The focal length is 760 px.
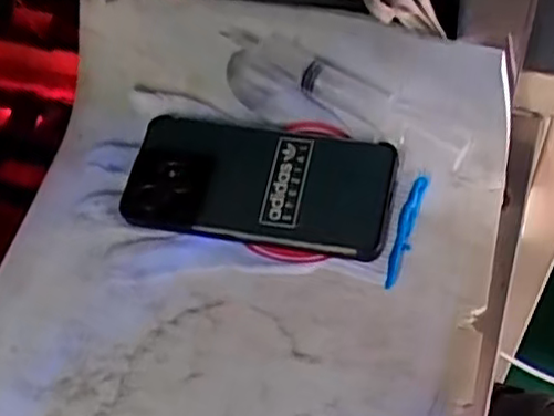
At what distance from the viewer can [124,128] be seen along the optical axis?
51.2 cm

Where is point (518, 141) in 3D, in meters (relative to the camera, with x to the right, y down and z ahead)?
(0.173, -0.048, 0.532)

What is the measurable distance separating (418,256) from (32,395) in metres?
0.239

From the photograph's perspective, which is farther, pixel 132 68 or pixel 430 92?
pixel 132 68

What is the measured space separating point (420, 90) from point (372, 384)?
0.583ft

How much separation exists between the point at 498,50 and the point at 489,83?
0.085 ft

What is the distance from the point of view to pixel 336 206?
461 millimetres

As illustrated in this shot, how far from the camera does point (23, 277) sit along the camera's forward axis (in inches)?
18.50

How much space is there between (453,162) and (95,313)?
0.235 metres

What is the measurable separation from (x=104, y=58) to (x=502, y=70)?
272 mm

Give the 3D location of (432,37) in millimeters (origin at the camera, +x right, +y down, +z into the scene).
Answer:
(88, -96, 420)

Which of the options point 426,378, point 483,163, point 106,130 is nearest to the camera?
point 426,378

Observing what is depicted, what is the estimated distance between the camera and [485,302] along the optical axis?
1.444 ft

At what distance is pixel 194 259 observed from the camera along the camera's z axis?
1.528 ft

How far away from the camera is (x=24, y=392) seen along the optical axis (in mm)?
443

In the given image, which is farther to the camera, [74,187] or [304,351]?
[74,187]

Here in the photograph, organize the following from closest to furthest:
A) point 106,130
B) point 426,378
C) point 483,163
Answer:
point 426,378
point 483,163
point 106,130

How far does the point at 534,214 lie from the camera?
1.990 ft

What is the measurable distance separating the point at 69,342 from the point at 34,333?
0.021 metres

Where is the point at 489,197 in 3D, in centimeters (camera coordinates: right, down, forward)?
(13.4, -0.7, 46.9)

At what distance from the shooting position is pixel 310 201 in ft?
1.512

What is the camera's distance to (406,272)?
449 millimetres
